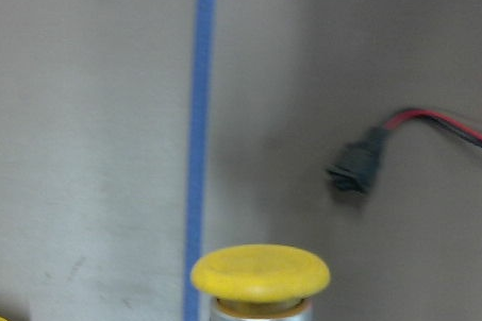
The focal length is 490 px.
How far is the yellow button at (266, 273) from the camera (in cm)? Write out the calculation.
Actual span ≈ 4.0 cm
Edges: (192, 273), (329, 273)
Span in the image = 329 - 192 = 137 px
Distance from the camera = focal length * actual span / span in the image = 490 * 4.0 / 137 = 14.3 cm
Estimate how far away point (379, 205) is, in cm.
28.4
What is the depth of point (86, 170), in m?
0.284
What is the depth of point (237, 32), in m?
0.267
